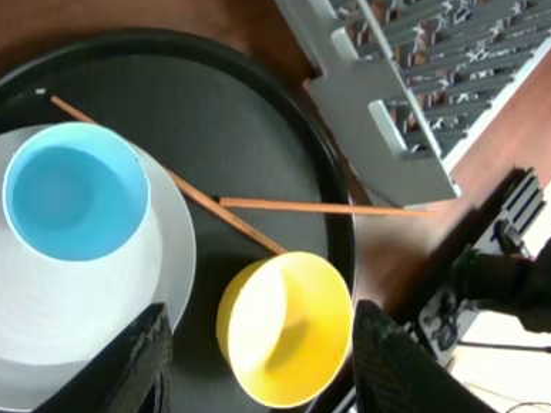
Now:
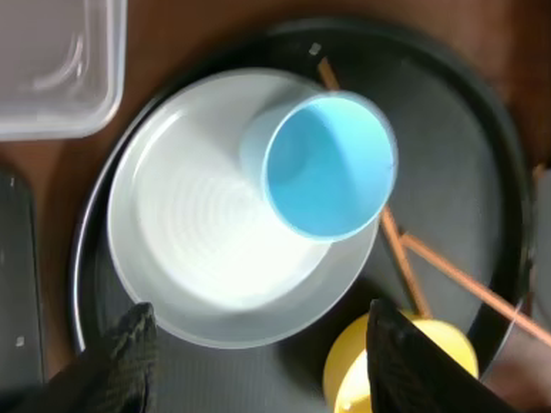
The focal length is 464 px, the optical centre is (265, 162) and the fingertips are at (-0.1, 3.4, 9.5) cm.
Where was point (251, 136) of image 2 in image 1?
[2, 202]
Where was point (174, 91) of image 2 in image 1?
out of view
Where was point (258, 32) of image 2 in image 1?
out of view
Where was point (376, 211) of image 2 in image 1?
[147, 204]
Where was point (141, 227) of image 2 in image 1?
out of view
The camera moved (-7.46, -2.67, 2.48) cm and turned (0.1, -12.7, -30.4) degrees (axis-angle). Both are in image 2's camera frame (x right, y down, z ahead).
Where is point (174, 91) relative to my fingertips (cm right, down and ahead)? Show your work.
Match in image 1: out of view, so can't triangulate
Estimated depth ~ 29.0 cm
Right of the camera = (x - centre x) * depth / focal length = (174 - 265) * 29.0 / 464 = -5.7 cm
Down from the camera = (y - centre y) * depth / focal length = (91 - 162) * 29.0 / 464 = -4.4 cm
From the fingertips = (right, down, depth) - fingertips = (-5.7, -4.4, 29.0) - (-0.1, 3.4, 9.5) = (-5.6, -7.8, 19.5) cm
Would the fingertips close on that exact spot? no
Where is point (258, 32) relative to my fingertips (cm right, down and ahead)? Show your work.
Match in image 1: out of view, so can't triangulate
Estimated depth ~ 30.0 cm
Right of the camera = (x - centre x) * depth / focal length = (258 - 265) * 30.0 / 464 = -0.5 cm
Down from the camera = (y - centre y) * depth / focal length = (32 - 162) * 30.0 / 464 = -8.4 cm
From the fingertips = (right, down, depth) - fingertips = (-0.5, -8.4, 30.0) - (-0.1, 3.4, 9.5) = (-0.4, -11.8, 20.5) cm
Would the fingertips close on that exact spot? no
